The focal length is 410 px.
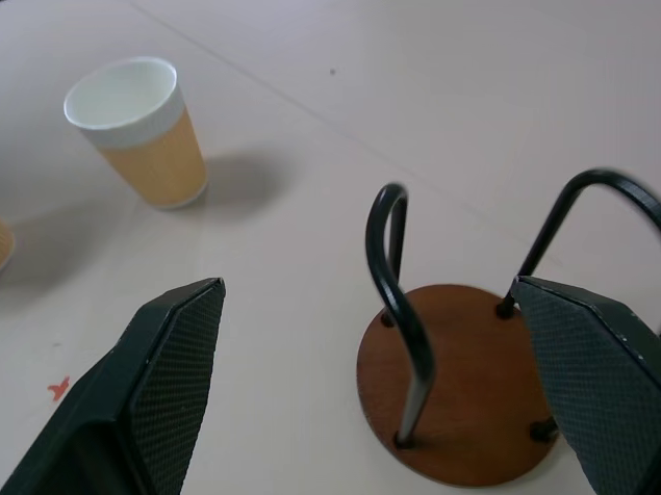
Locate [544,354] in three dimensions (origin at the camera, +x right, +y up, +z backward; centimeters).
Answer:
(4.7, -2.4, -9.1)

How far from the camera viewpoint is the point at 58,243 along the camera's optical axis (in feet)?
0.94

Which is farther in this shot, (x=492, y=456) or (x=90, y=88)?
(x=90, y=88)

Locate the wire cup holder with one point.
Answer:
[455, 383]

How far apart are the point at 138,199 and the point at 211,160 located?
0.06 m

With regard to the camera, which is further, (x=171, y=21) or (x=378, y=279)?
(x=171, y=21)

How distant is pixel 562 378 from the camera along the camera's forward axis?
0.273 ft

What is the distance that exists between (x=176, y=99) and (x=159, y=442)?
0.24 metres

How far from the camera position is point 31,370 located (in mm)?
231

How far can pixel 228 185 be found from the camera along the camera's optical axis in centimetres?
30.7

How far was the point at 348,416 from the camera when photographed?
202 mm

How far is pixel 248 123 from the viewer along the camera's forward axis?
34.9cm

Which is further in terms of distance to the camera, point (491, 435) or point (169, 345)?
point (491, 435)

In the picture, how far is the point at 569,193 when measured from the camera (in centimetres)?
15.8

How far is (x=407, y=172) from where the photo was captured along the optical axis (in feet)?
0.99

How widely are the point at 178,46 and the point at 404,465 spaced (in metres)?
0.46

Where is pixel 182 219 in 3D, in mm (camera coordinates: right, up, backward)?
(-105, 20, -291)
